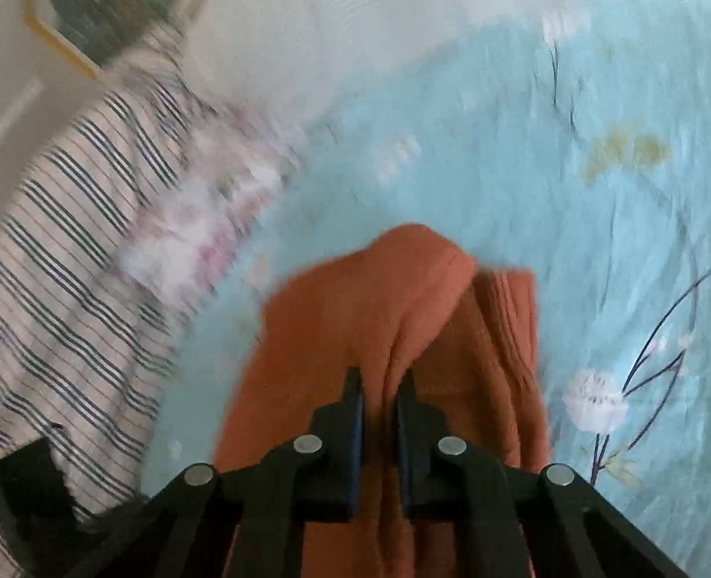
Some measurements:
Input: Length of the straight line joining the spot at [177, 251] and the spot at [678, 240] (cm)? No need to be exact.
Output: 64 centimetres
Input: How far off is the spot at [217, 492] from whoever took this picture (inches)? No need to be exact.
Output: 3 inches
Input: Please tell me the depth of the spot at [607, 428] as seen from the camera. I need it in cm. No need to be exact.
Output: 12 centimetres
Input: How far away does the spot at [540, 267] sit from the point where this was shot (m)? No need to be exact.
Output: 0.19 metres
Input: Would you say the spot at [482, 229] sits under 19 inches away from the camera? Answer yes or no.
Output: yes
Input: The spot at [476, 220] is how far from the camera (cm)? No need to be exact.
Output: 24 centimetres
